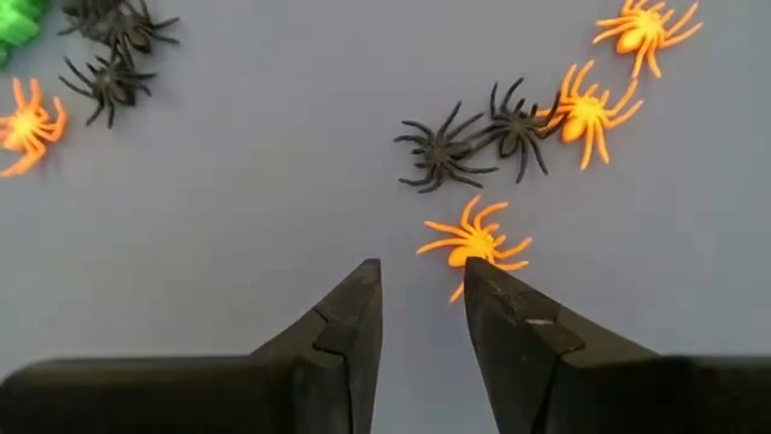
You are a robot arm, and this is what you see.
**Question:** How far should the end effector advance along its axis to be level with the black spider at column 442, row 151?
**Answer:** Around 3.8cm

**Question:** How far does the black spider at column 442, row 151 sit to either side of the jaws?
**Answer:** 1.0cm to the right

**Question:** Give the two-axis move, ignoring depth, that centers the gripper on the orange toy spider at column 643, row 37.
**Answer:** 7.9cm to the right and 6.6cm up

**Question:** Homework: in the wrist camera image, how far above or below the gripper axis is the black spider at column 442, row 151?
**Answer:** 2.9cm up

